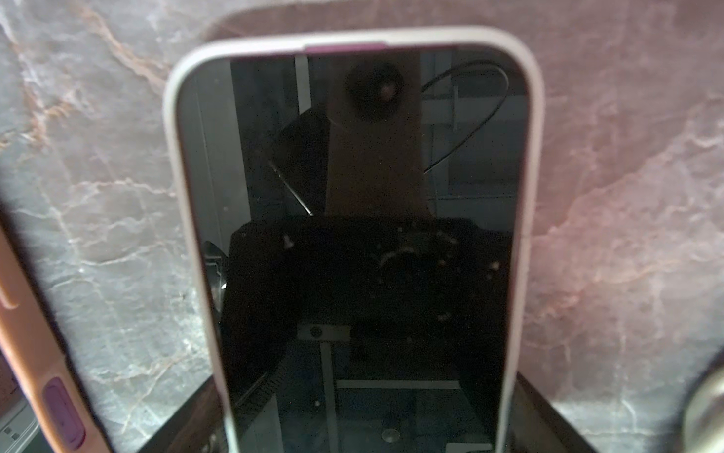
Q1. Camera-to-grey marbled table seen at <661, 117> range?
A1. Looks like 7.4cm.

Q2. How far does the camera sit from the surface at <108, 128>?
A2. Around 7.7cm.

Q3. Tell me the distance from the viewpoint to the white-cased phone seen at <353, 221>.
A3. 7.6cm.

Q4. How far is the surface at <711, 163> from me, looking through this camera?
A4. 7.8cm.

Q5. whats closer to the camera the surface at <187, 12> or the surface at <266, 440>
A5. The surface at <187, 12> sits closer.

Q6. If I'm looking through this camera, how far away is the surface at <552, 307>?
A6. 9.1cm from the camera.

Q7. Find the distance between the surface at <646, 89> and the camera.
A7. It's about 7.2cm away.

